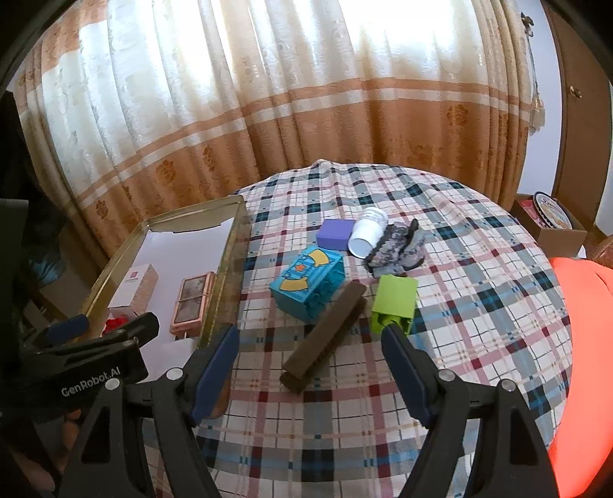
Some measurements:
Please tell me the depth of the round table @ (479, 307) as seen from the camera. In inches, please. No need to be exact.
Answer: 7in.
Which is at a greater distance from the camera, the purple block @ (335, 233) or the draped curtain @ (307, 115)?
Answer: The draped curtain.
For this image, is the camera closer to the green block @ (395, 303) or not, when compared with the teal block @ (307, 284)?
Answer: Yes.
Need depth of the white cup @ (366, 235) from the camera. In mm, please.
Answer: 229mm.
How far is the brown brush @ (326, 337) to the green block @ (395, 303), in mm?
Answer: 56mm.
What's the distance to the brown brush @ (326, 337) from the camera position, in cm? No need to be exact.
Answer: 16cm.
